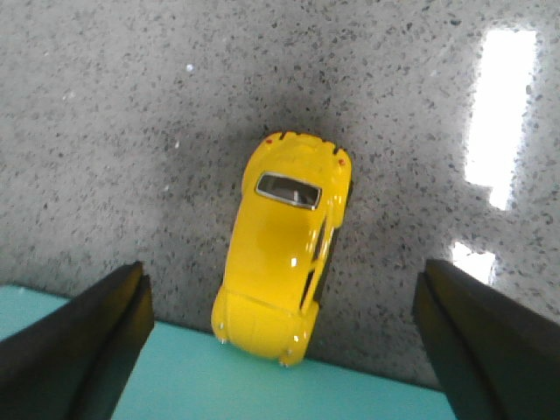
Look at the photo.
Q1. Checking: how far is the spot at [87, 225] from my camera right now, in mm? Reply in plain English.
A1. The camera is separated from the spot at [87, 225] by 234 millimeters.

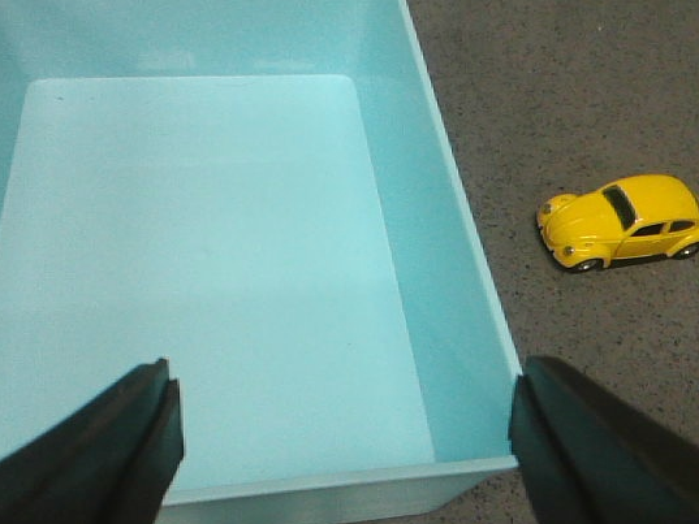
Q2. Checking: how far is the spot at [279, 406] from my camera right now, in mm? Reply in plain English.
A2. The camera is separated from the spot at [279, 406] by 312 millimeters.

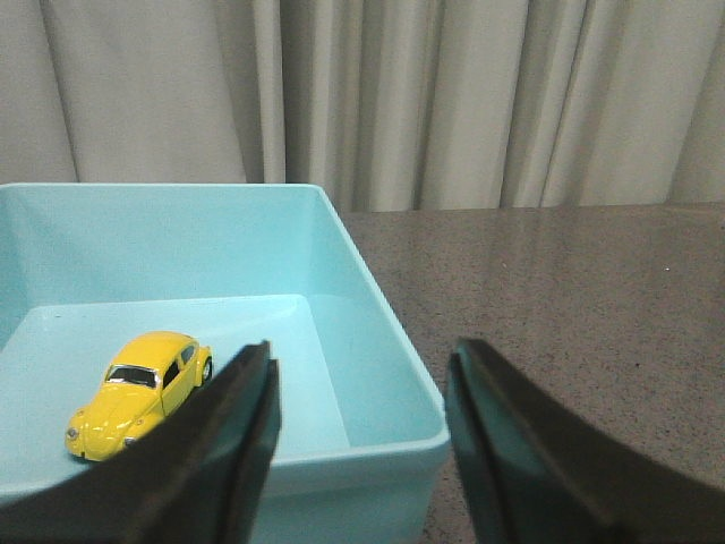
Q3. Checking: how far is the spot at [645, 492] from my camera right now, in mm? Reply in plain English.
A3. The camera is separated from the spot at [645, 492] by 65 millimeters.

